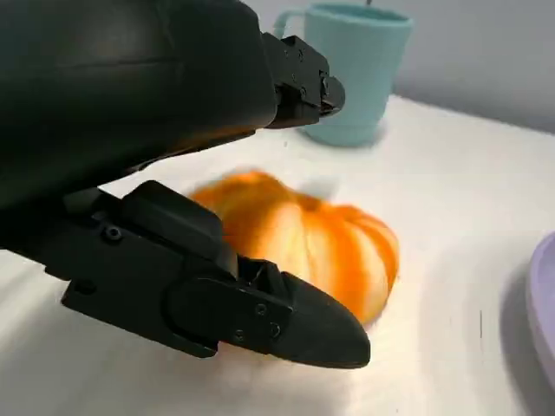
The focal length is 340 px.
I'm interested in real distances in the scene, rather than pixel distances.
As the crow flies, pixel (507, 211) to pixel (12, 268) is 12.2in.
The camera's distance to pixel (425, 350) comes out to 6.0in.
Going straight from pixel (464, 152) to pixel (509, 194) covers 2.7in.
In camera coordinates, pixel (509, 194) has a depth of 10.3in.
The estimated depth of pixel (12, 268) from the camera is 6.8in.
